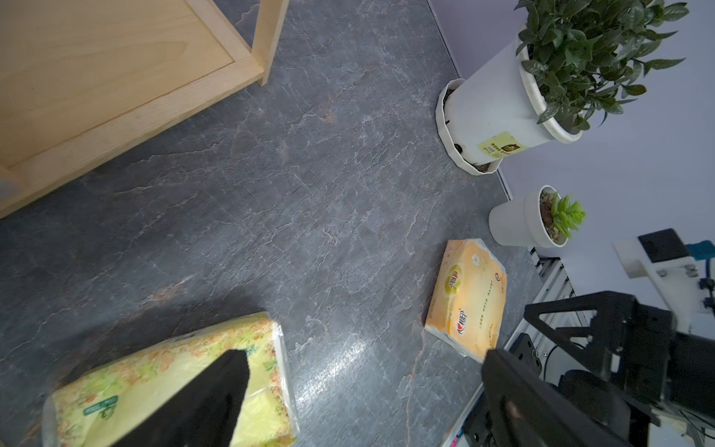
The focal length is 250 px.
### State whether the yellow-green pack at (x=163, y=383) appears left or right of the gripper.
Left

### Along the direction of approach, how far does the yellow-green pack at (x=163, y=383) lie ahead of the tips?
3.8 cm

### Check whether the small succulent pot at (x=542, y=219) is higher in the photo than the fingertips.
Yep

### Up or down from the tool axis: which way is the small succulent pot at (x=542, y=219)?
Down

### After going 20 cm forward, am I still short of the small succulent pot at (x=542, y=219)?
Yep

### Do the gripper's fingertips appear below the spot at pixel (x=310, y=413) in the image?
Nope

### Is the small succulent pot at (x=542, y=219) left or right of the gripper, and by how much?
27.2 cm right

